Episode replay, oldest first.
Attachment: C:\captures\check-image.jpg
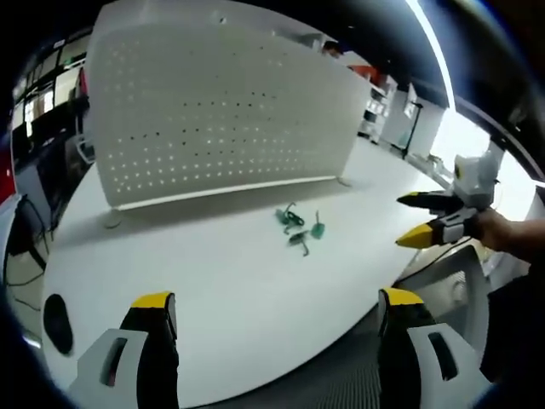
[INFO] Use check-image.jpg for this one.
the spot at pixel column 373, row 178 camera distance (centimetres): 74
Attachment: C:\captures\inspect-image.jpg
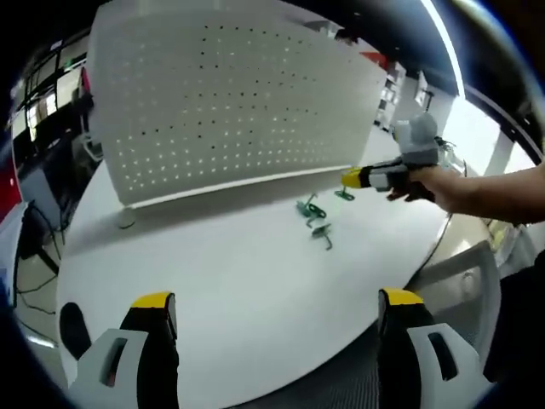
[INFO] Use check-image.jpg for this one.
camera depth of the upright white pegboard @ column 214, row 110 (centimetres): 29
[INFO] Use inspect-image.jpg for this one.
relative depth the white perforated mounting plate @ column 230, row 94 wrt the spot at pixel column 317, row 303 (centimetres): 4
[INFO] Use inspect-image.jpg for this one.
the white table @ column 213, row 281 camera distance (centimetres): 23
